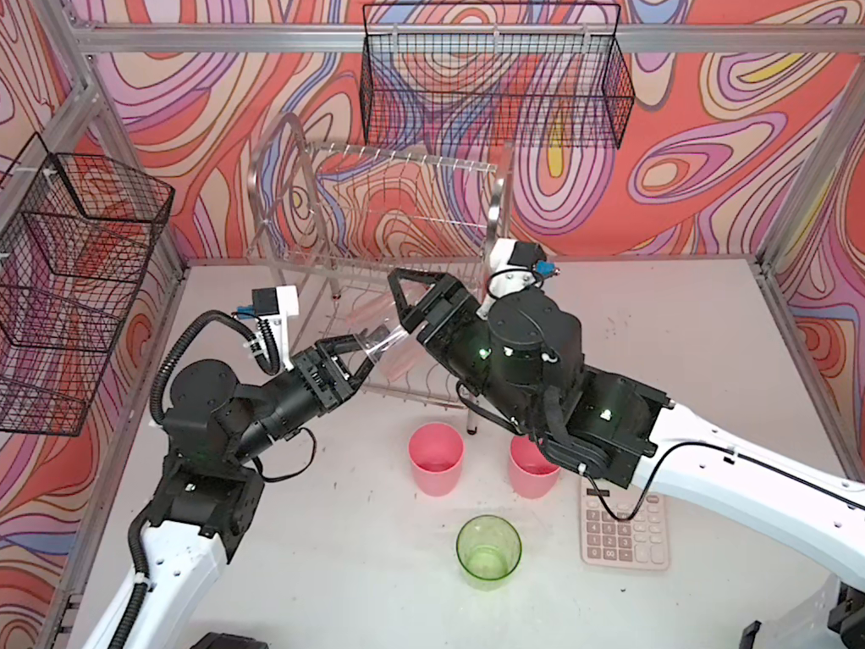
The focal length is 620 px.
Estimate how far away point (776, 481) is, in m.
0.454
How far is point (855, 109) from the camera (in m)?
1.012
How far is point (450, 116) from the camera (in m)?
1.058
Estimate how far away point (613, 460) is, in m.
0.490
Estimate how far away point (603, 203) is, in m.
1.190
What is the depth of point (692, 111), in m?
1.055
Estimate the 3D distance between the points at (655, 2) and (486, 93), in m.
0.282
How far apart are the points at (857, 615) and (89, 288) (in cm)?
102.3
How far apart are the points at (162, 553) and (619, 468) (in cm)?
37.7
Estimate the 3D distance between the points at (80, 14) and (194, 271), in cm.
48.3
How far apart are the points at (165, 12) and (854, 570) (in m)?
1.050
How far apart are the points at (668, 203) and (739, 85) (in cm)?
23.5
